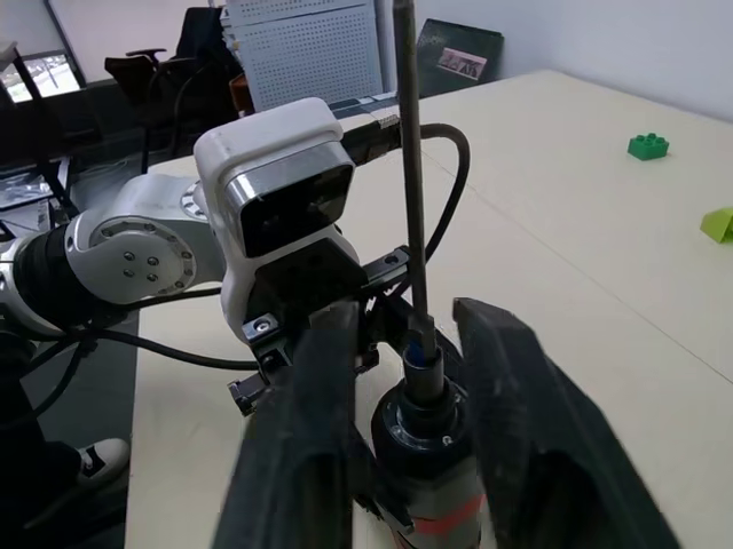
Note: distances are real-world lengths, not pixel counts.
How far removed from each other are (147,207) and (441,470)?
7.16 inches

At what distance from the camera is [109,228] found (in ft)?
0.73

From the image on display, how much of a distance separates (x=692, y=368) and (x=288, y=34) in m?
1.38

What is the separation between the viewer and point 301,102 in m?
0.15

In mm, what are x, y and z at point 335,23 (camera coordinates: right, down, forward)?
(-77, -770, 1352)

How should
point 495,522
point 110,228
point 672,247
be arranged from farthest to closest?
point 672,247
point 110,228
point 495,522

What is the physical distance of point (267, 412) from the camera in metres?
0.07

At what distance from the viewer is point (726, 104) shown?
1.927ft

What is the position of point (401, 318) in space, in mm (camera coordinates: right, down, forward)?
(17, 17, 187)

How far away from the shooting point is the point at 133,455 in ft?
0.99

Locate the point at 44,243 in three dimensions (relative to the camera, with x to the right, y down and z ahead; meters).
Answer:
(-0.173, -0.019, 0.244)

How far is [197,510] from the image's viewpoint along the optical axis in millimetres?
270

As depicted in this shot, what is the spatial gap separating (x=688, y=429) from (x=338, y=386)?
0.29 m

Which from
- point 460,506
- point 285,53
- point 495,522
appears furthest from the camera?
point 285,53

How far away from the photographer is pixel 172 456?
0.30 meters

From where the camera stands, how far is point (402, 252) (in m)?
0.20

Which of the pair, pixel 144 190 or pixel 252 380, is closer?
pixel 252 380

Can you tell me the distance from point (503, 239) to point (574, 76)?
21.09 inches

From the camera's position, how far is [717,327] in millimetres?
328

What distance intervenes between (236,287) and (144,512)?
0.596ft

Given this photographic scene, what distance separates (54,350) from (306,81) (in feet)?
4.37

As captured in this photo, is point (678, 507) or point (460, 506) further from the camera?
point (678, 507)
